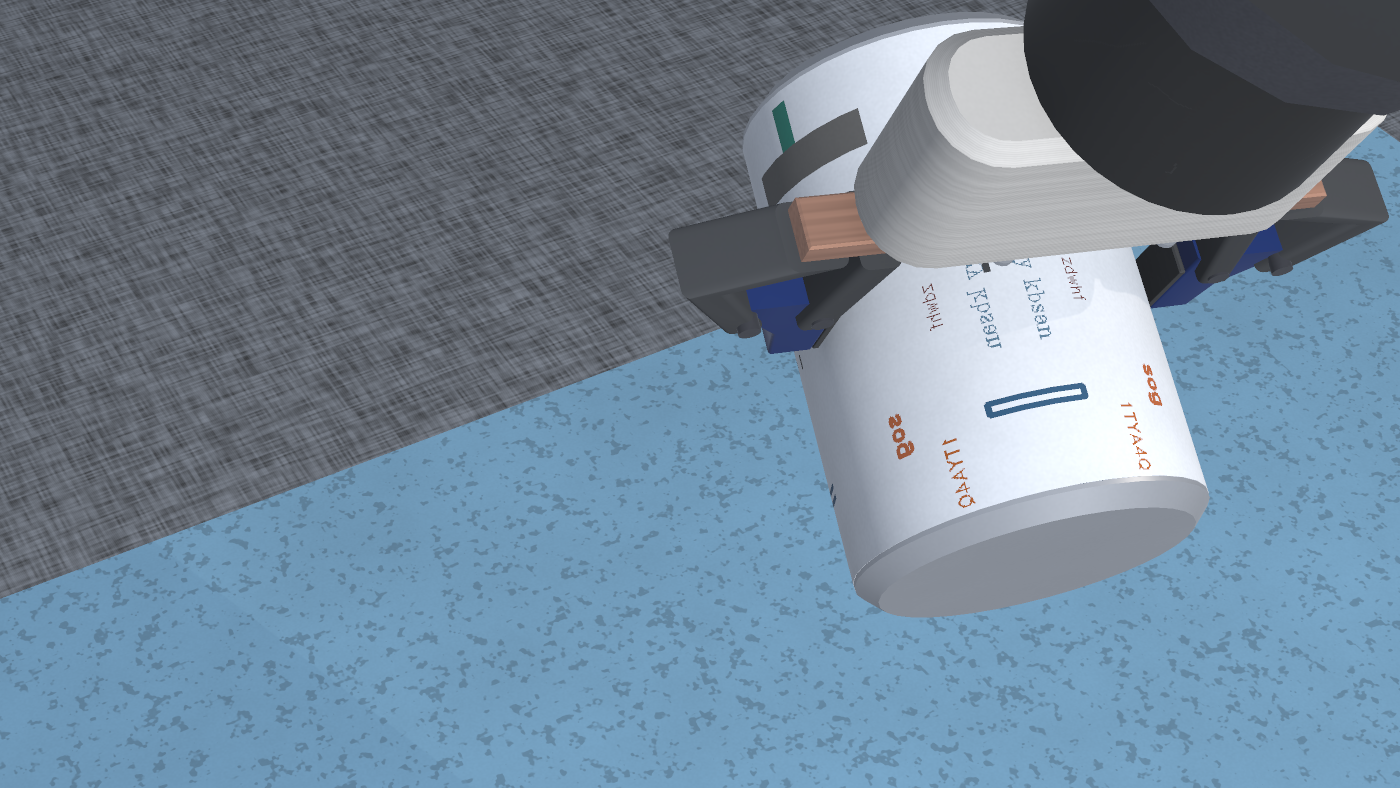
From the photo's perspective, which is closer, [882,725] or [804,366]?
[804,366]

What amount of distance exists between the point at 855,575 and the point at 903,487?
26 millimetres

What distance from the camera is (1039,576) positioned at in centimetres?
45.4

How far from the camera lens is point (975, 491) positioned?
0.41 metres

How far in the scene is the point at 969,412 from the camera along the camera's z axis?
41.8 centimetres

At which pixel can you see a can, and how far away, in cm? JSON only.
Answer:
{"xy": [975, 379], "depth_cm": 42.0}

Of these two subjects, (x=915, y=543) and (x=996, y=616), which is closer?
(x=915, y=543)

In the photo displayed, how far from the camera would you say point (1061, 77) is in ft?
1.15

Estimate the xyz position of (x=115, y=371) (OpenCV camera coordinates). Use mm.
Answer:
(-487, -19, 1821)

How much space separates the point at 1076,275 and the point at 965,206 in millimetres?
65

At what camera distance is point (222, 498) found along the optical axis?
1.71 m

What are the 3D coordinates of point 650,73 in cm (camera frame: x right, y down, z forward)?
(-4.9, -31.8, 216.8)

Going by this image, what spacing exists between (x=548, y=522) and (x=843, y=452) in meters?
0.18

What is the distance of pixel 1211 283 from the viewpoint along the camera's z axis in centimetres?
44.9

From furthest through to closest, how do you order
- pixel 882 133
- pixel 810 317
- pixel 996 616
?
pixel 996 616 → pixel 810 317 → pixel 882 133

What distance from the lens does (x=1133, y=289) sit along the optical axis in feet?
1.45

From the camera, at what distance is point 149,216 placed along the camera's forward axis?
1979 mm

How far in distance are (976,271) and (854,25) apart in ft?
6.08
